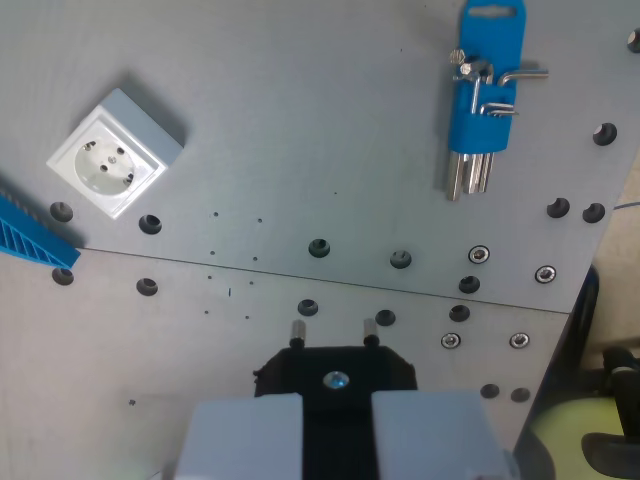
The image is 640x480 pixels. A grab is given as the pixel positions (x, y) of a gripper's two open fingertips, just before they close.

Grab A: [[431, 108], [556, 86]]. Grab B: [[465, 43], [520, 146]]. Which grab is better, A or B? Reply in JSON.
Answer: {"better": "A", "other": "finger_hits_object"}

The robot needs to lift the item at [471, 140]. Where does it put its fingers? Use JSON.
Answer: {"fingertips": [[434, 120], [528, 107]]}

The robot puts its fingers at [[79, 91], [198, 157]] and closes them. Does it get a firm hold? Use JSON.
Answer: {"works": true}

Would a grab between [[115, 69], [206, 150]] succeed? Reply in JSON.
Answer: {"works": false, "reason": "misses"}

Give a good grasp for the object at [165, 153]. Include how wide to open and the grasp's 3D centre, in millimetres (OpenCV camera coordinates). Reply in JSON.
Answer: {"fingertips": [[72, 102], [160, 198]], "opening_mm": 88, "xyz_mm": [-144, -69, 448]}

